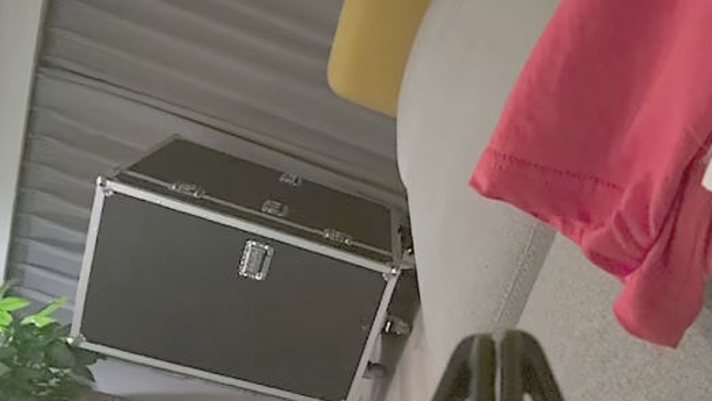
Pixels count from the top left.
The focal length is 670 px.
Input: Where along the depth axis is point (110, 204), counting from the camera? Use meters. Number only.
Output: 2.711
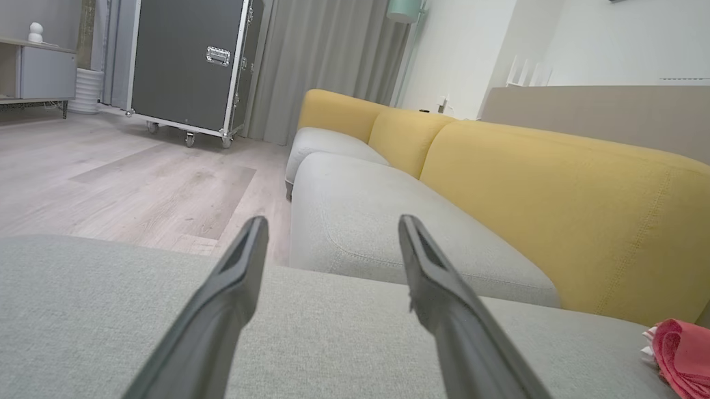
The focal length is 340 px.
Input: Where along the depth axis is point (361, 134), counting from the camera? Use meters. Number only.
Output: 2.825
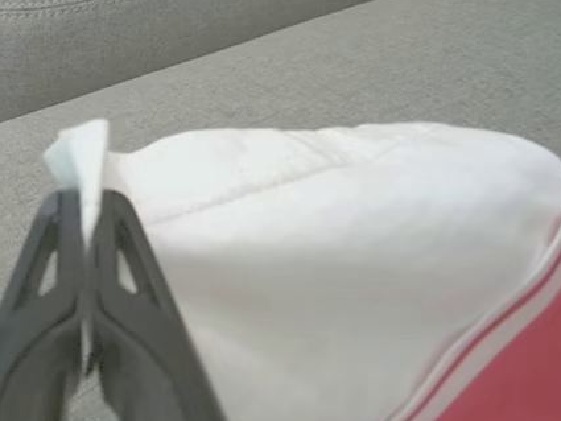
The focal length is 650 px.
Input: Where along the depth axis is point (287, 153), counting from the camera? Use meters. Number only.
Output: 0.149
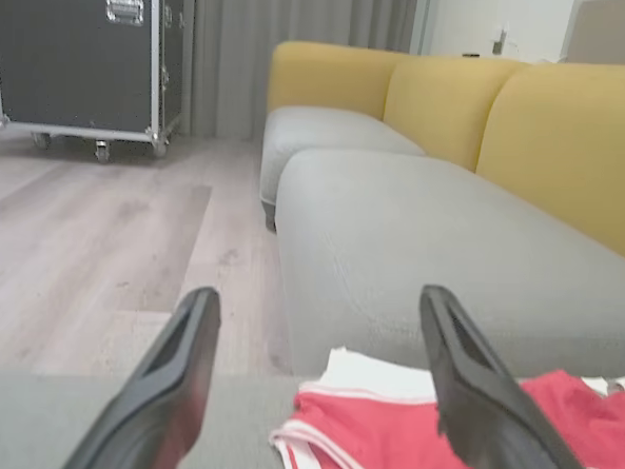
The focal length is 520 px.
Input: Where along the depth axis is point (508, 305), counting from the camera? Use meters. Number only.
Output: 0.628
